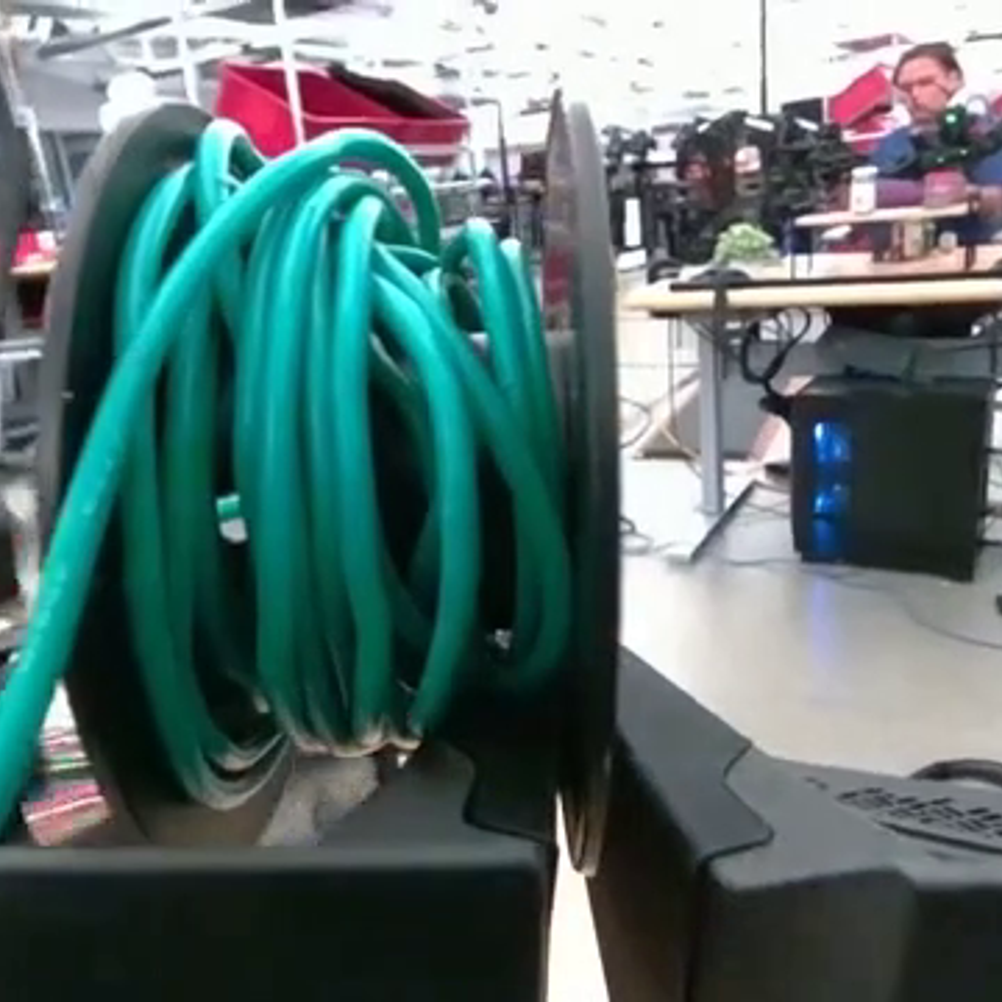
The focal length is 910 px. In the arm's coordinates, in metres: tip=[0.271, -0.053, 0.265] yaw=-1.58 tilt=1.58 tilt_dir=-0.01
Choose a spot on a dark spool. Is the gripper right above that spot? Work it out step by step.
Dark spool: at (588, 502)
Spot straight below the gripper: (564, 659)
Error right in the picture ≈ 0.004 m
Error up in the picture ≈ -0.019 m, after correcting for the viewing angle (in raw pixels, the point is above the landing spot)
Picture right, in the arm's axes = (cos(yaw), sin(yaw)) = (cos(-1.58), sin(-1.58)) = (-0.009, -1.000)
Picture up, in the arm's axes = (-sin(yaw), cos(yaw)) = (1.000, -0.009)
Move = error right × picture right + error up × picture up = 0.004 × (-0.009, -1.000) + (-0.019) × (1.000, -0.009) = (-0.019, -0.004) m
New position = tip + move = (0.271, -0.053) + (-0.019, -0.004) = (0.252, -0.057) m
Length of the move = √((-0.019)² + (-0.004)²) = 0.019 m
Lined up (within 0.02 m)? 0.019 < 0.02, so yes
